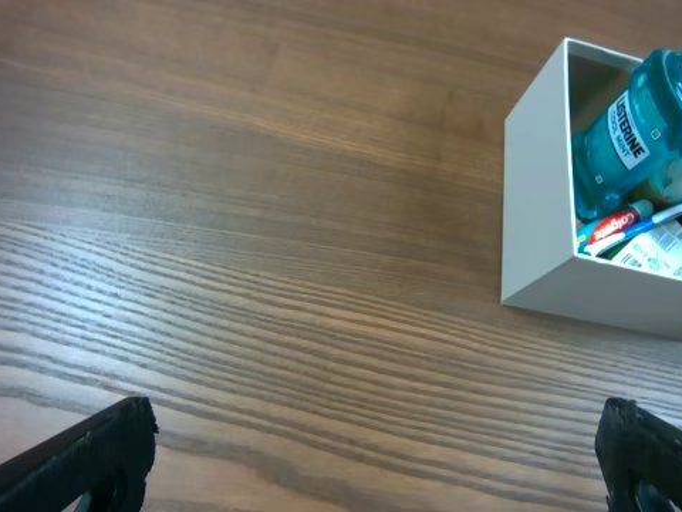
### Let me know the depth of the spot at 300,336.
0.33m.

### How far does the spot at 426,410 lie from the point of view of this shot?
0.32m.

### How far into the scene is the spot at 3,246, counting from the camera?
0.33m.

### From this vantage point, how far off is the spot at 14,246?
0.33m.

